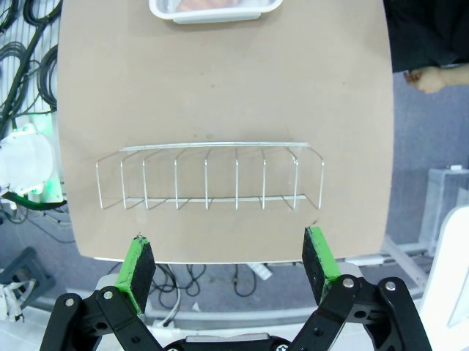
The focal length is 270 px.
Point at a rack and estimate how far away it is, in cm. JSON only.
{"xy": [266, 153], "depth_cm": 41.2}
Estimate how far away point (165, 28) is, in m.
0.370
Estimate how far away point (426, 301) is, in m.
0.490
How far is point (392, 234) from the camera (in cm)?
139.6
